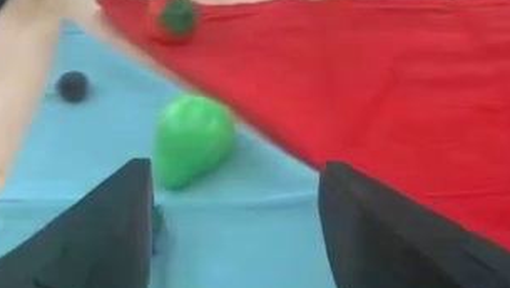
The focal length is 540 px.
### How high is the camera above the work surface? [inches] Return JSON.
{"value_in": 10.3}

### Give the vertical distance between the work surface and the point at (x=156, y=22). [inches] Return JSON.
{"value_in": 1.2}

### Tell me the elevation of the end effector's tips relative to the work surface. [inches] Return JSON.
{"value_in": 7.0}

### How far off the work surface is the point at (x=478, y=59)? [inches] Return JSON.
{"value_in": 0.0}

